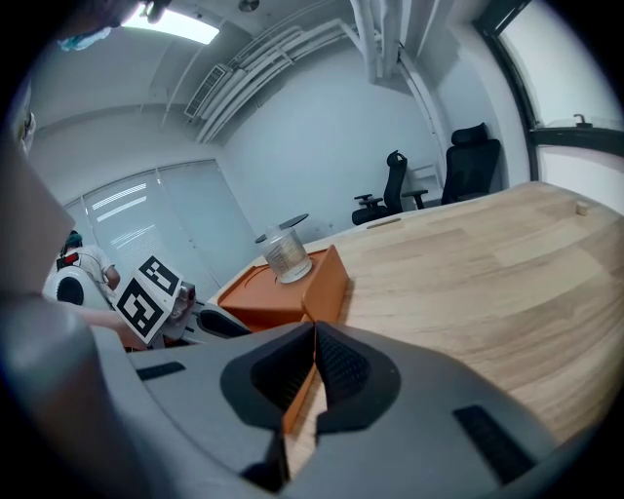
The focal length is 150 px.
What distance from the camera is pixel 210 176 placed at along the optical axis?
2.008 meters

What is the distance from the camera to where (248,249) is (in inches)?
96.25

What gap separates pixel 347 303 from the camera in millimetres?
232

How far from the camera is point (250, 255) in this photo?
246.2 centimetres

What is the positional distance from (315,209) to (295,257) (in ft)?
6.801

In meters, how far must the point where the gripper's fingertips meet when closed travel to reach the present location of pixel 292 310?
0.071

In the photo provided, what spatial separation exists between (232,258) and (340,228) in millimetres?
1783

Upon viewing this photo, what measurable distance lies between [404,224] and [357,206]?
1.702m

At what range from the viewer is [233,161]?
2.241 meters

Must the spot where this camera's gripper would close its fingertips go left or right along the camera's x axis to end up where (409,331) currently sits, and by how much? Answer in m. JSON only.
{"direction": "right", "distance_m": 0.121}

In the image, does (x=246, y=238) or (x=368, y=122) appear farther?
(x=246, y=238)

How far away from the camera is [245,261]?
2.358 m

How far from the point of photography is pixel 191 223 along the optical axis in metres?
1.713

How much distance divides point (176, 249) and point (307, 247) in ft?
6.455

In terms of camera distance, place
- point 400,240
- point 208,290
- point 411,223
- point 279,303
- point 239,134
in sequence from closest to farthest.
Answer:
1. point 279,303
2. point 400,240
3. point 411,223
4. point 208,290
5. point 239,134

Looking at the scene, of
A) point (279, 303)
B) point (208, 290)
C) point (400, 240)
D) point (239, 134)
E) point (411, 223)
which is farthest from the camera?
point (239, 134)

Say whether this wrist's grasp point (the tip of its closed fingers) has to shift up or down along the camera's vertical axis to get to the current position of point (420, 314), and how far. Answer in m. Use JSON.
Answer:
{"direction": "down", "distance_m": 0.032}

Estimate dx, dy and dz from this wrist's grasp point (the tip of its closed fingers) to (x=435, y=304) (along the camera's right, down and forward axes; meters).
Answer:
(0.166, 0.021, 0.047)

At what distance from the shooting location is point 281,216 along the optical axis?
2.435 m

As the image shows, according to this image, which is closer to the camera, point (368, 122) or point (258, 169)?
point (368, 122)

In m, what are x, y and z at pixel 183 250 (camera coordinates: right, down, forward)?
(-1.729, 0.037, 1.573)

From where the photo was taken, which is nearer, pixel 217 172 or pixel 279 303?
pixel 279 303

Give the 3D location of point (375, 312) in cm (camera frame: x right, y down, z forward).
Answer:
(8.9, 9.2, 19.2)

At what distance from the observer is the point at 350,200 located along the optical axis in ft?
6.484

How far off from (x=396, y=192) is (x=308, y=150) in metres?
1.301

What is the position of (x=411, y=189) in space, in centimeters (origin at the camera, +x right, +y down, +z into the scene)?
(124.4, -74.7, 159.7)

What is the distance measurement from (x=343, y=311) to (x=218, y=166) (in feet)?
9.937
